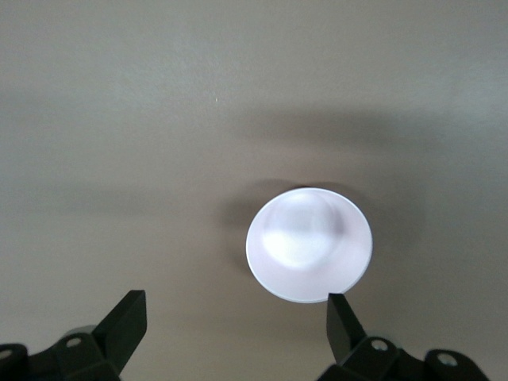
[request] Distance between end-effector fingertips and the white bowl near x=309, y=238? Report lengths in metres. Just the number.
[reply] 0.175
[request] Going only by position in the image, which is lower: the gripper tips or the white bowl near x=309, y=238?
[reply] the gripper tips
